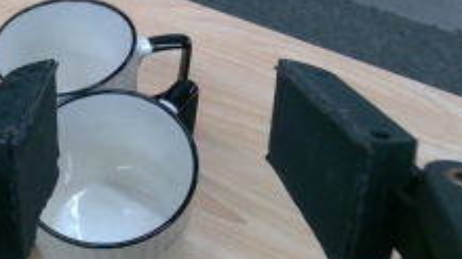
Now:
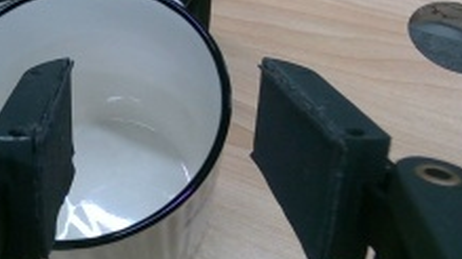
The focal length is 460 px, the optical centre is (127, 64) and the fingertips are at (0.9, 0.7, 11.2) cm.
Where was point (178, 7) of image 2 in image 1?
[171, 111]
